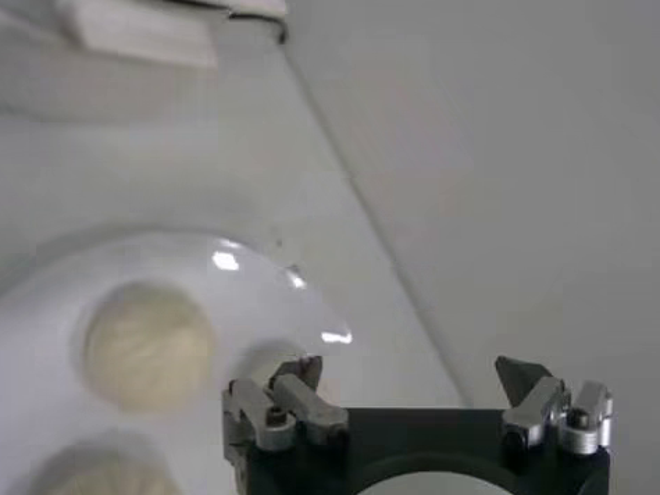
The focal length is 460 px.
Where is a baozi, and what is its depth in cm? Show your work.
Position in the image: (149, 344)
Edges: (85, 340), (212, 358)
Apparent size = √((212 − 85)² + (358 − 340)²) = 128 px
Physical size ≈ 8.5 cm
Distance = focal length × physical size ÷ apparent size = 460 × 8.5 ÷ 128 = 30.5 cm
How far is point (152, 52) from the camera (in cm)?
29.1
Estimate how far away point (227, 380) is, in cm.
34.9
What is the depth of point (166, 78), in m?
0.43
